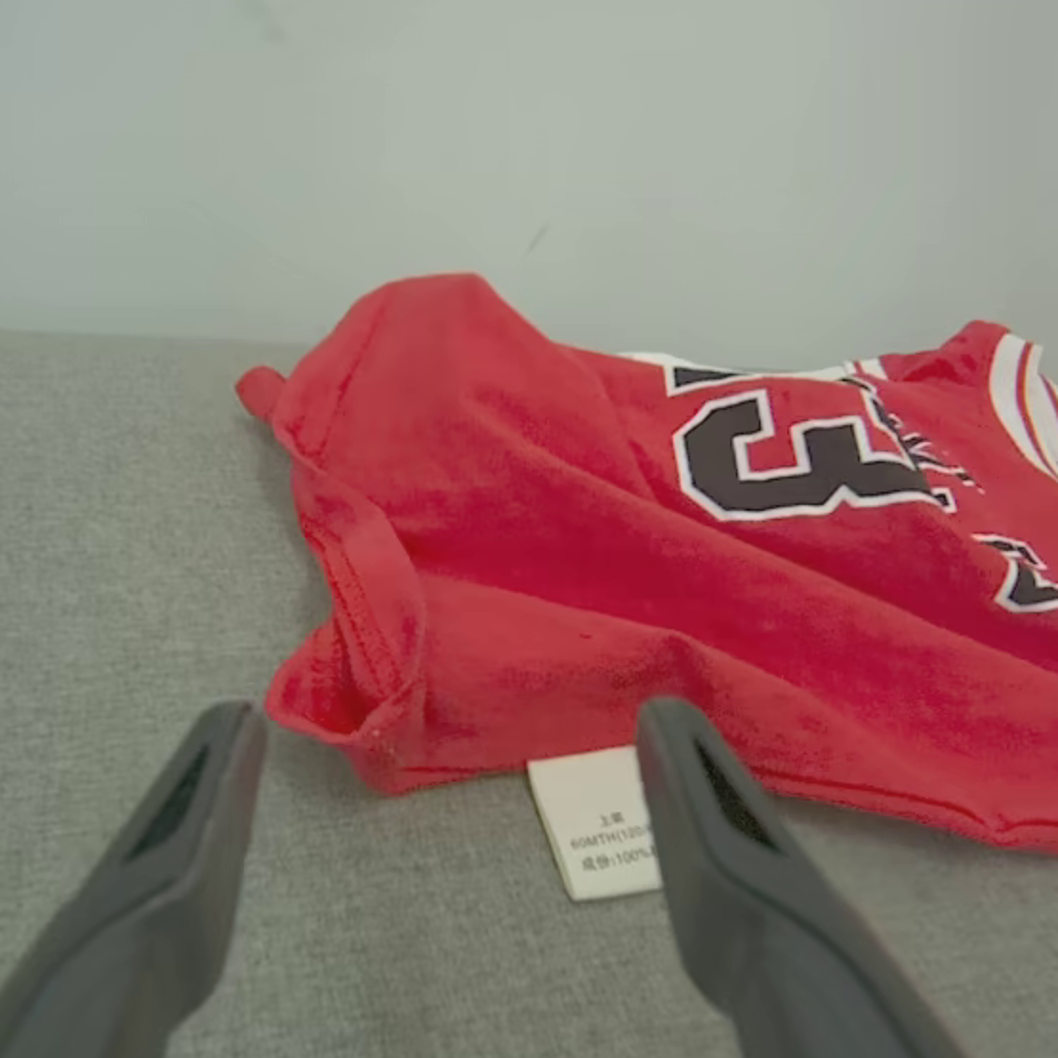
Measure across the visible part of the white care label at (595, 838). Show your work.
Real size ≈ 2.9 cm
Opposite edges: (580, 756), (607, 896)
Size in pixels = √((607 − 580)² + (896 − 756)²) = 143 px
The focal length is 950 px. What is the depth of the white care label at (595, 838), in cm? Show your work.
Depth = focal length × real size / size in pixels = 950 × 2.9 / 143 = 19.3 cm
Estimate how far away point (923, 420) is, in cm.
35.3
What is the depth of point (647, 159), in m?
0.528
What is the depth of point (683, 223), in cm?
56.1
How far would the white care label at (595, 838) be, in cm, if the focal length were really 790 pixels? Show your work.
Depth = focal length × real size / size in pixels = 790 × 2.9 / 143 = 16.0 cm
